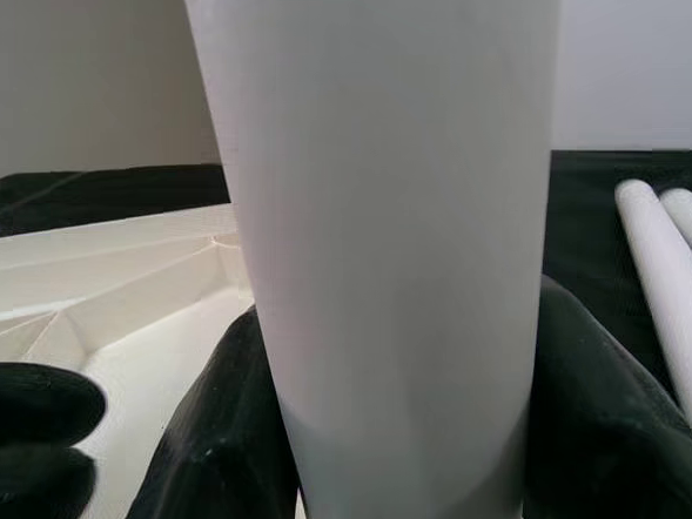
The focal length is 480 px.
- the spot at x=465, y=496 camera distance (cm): 6.1
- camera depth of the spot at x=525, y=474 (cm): 6.6
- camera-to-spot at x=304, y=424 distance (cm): 6.1
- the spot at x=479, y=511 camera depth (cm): 6.3
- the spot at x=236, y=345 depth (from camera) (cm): 6.8
